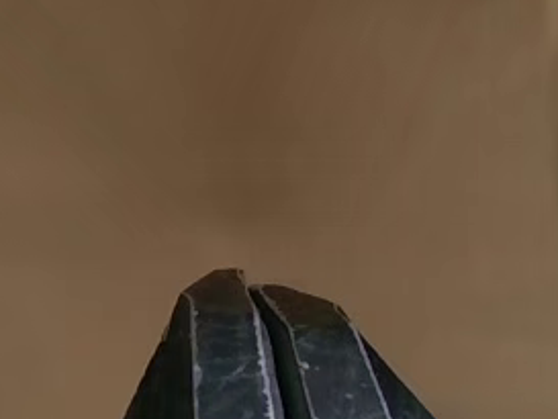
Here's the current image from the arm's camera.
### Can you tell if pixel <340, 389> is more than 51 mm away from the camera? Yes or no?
Yes

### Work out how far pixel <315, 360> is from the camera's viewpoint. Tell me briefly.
Somewhere near 71 mm.

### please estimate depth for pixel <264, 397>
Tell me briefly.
About 67 mm from the camera.

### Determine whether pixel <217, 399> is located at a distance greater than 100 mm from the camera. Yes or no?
No

